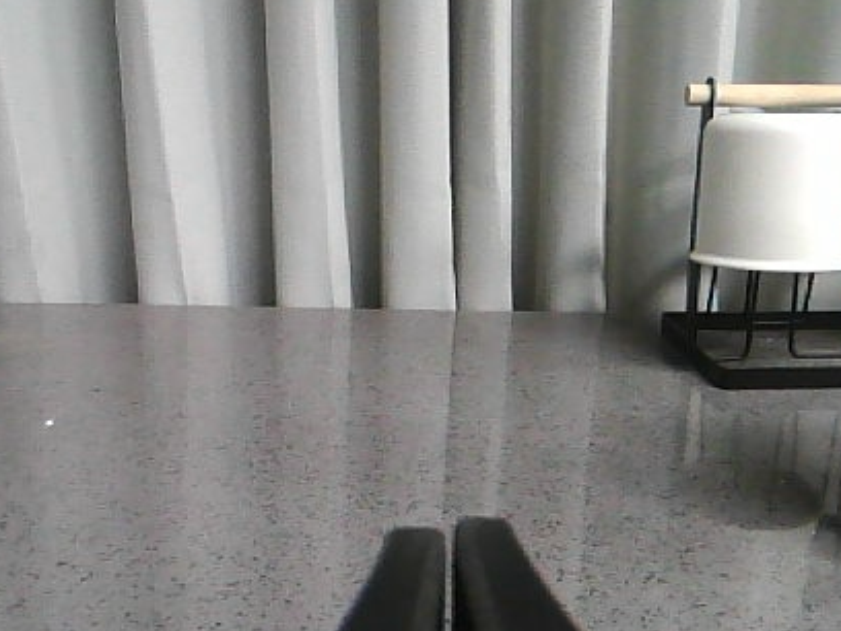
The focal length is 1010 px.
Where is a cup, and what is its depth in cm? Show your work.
Location: (782, 174)
Edge pixels: (805, 114), (805, 271)
Size in the image = 271 - 114 = 157 px
Physical size ~ 8.8 cm
Distance = focal length * physical size / size in the image = 1010 * 8.8 / 157 = 56.6 cm
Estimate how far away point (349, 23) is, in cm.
75.1
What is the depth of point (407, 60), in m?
0.746
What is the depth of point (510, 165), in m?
0.779
